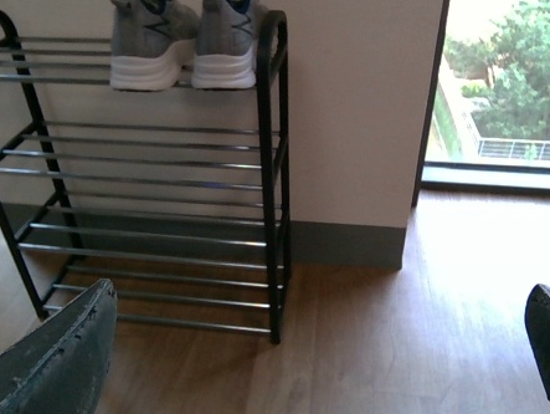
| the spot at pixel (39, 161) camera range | 87.0 cm. |
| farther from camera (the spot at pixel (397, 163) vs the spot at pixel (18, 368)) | The spot at pixel (397, 163). |
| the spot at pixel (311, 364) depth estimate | 85.9 cm. |
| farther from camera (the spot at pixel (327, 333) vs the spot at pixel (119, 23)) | The spot at pixel (327, 333). |
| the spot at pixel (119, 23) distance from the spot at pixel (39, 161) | 38.3 cm. |
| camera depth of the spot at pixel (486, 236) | 114.4 cm. |
